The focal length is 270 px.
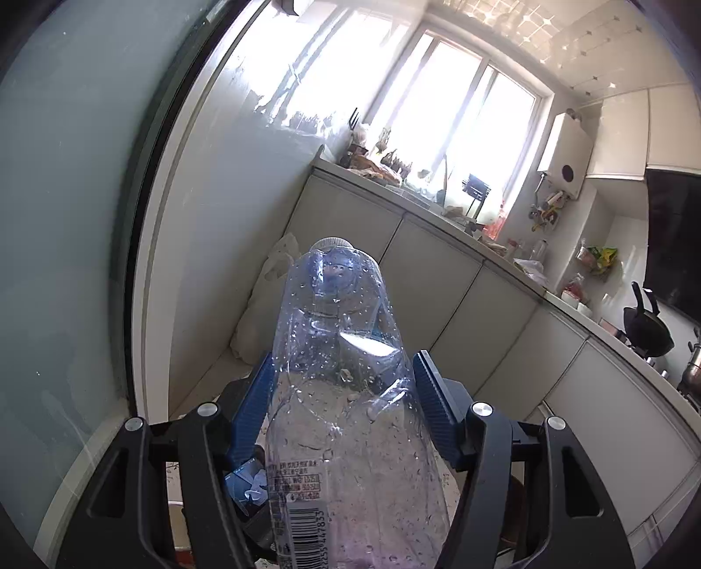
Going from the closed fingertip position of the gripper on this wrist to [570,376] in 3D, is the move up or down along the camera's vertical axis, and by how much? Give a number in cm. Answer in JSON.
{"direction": "down", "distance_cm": 30.1}

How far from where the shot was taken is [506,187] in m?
1.495

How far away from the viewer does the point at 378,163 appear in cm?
148.2

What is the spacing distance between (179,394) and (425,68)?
2.202m

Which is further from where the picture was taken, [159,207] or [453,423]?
[159,207]

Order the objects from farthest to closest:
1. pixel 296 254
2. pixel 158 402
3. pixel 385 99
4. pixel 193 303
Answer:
pixel 385 99, pixel 296 254, pixel 193 303, pixel 158 402

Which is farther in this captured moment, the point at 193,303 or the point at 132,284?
the point at 193,303

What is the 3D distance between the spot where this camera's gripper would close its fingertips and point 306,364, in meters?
0.035

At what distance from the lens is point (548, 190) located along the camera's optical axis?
134.8 centimetres

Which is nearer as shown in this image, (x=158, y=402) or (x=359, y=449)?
(x=359, y=449)

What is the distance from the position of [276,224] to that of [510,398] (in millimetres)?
1254

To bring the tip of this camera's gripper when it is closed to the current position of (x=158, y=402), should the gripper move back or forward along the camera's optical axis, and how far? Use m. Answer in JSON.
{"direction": "forward", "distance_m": 0.136}

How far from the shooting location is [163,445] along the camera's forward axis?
58mm

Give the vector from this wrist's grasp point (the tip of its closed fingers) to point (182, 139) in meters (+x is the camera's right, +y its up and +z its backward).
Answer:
(-0.106, 0.133, -0.001)

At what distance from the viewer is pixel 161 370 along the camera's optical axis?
0.251m

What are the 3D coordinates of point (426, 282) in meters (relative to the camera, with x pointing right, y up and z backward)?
(0.343, 0.030, -1.104)

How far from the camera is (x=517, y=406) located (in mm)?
942

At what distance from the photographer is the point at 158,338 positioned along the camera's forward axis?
221 millimetres

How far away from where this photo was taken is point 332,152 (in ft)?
3.785

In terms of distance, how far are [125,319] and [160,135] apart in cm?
14.0

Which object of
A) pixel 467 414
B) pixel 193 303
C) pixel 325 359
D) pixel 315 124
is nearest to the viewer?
pixel 467 414

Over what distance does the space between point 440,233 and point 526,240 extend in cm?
90.7

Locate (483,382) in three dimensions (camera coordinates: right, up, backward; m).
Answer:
(0.736, -0.497, -1.251)

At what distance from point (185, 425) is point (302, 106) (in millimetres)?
754

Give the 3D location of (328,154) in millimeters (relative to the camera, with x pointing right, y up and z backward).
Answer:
(-75, 592, -1074)

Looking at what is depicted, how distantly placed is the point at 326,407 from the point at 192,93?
7.24 inches

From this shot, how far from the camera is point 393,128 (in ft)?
4.804
